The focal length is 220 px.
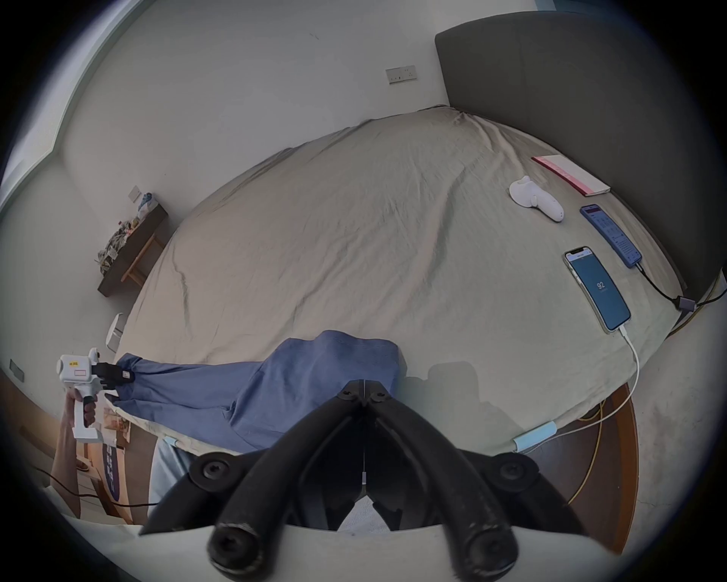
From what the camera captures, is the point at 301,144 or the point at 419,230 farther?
the point at 301,144

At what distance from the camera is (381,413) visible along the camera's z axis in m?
0.08

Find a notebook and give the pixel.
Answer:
(570,175)

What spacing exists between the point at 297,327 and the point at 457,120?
3.491ft

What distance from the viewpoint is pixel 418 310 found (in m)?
0.28

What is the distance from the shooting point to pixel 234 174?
119.8cm

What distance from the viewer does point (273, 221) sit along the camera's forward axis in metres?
0.56

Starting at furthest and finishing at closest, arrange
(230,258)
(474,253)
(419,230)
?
(230,258)
(419,230)
(474,253)

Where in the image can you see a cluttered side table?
[130, 245]

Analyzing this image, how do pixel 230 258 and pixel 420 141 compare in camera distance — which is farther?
pixel 420 141

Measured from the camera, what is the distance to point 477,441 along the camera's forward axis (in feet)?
0.54

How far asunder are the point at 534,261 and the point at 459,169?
0.32 m

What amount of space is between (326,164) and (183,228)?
108.1cm

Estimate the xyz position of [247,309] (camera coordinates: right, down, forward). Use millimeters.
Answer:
(-226, 35, 378)

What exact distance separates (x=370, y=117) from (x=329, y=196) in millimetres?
974

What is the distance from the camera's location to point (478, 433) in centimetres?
17.0

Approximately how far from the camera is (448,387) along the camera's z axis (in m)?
0.21

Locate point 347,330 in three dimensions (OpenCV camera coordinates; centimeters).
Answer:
(-2.2, 5.3, 28.9)

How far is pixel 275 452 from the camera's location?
5.1 cm

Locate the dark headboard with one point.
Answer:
(570, 97)
